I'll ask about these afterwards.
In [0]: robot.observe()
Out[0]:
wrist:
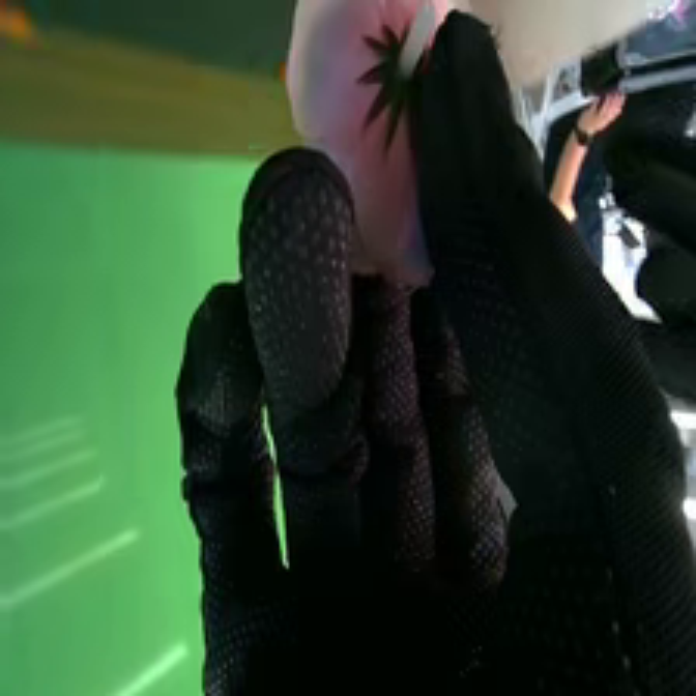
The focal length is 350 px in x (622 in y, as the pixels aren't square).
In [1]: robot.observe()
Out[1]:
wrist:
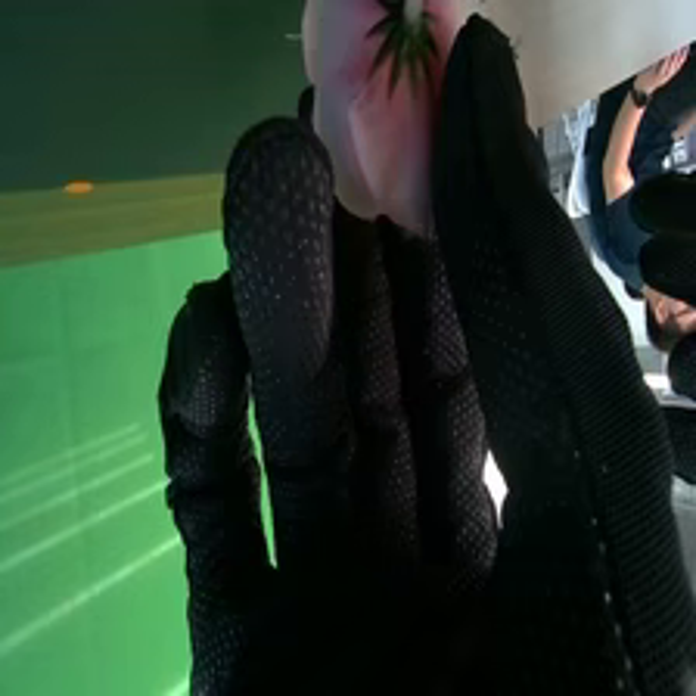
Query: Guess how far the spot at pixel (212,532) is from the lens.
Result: ~9.4 centimeters.
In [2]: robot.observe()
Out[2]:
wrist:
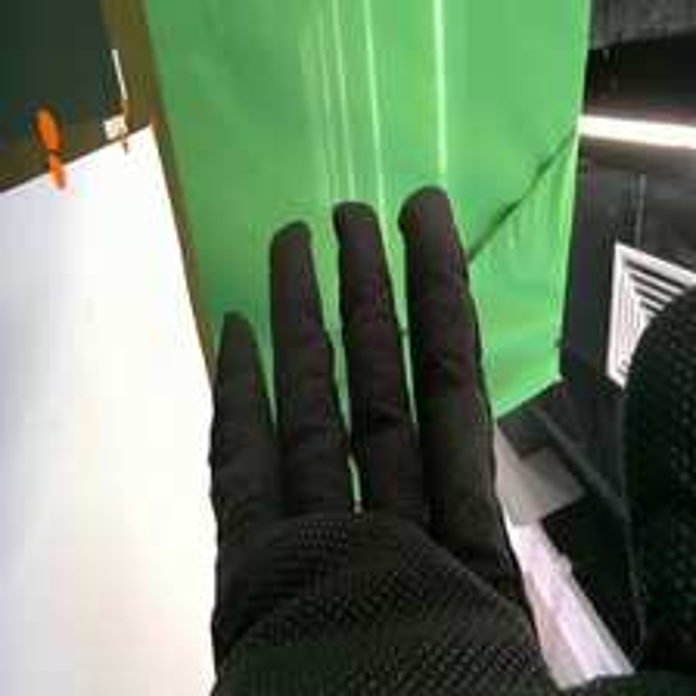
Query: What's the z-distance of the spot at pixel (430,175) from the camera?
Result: ~54.3 centimeters.
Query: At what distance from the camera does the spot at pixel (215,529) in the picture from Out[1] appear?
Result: ~9.5 centimeters.
